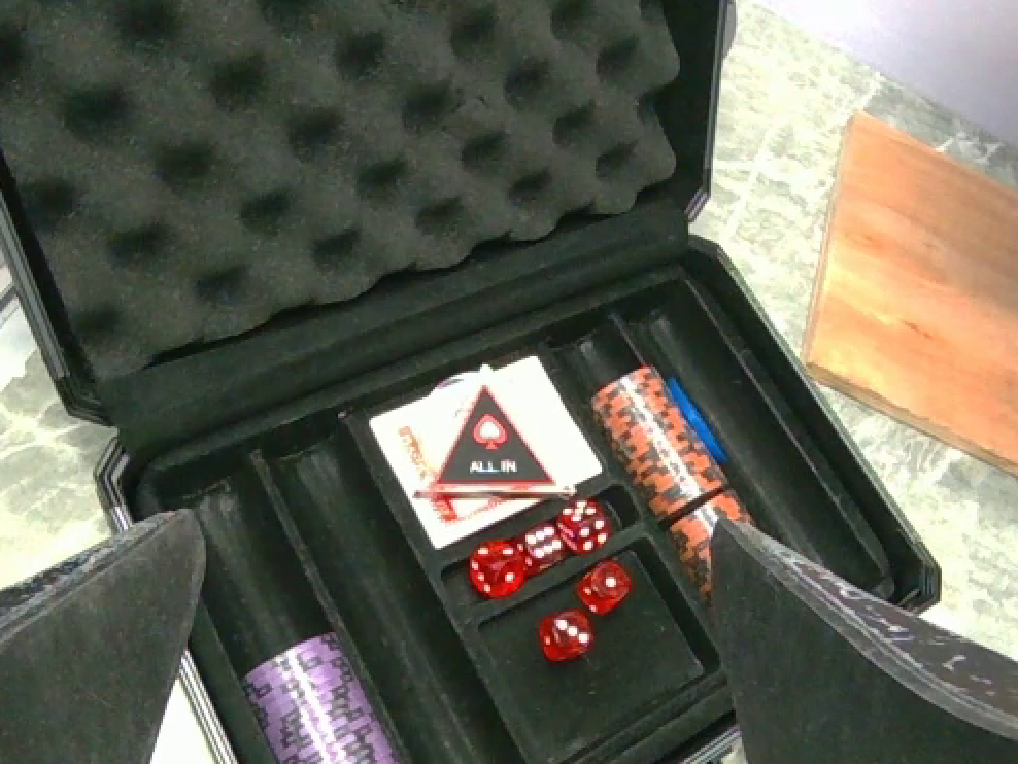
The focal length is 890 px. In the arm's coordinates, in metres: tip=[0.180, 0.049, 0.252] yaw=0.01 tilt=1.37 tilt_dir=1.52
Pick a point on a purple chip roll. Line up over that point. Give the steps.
Purple chip roll: pixel (328, 744)
Where the gripper would land: (314, 721)
Offset right in the image ≈ 0.006 m
Offset up in the image ≈ -0.008 m
Image right, in the arm's axes = (cos(yaw), sin(yaw)) = (cos(0.01), sin(0.01)) = (1.000, 0.010)
Image up, in the arm's axes = (-sin(yaw), cos(yaw)) = (-0.010, 1.000)
Move = offset right × image right + offset up × image up = 0.006 × (1.000, 0.010) + (-0.008) × (-0.010, 1.000) = (0.006, -0.008) m
New position = tip + move = (0.180, 0.049) + (0.006, -0.008) = (0.186, 0.041) m
Distance to move = √(0.006² + (-0.008)²) = 0.010 m
Lined up to begin with (within 0.02 m)? 0.010 < 0.02, so yes
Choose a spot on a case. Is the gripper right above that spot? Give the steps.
Case: pixel (341, 143)
Where the gripper would land: (314, 721)
Offset right in the image ≈ -0.018 m (as if seen from straight overhead; perspective puts the point's pixel right of the landing spot)
Offset up in the image ≈ 0.209 m
Image right, in the arm's axes = (cos(yaw), sin(yaw)) = (cos(0.01), sin(0.01)) = (1.000, 0.010)
Image up, in the arm's axes = (-sin(yaw), cos(yaw)) = (-0.010, 1.000)
Move = offset right × image right + offset up × image up = -0.018 × (1.000, 0.010) + 0.209 × (-0.010, 1.000) = (-0.020, 0.209) m
New position = tip + move = (0.180, 0.049) + (-0.020, 0.209) = (0.160, 0.258) m
Distance to move = √((-0.020)² + 0.209²) = 0.210 m
Lined up (within 0.02 m)? 0.210 ≥ 0.02, so no
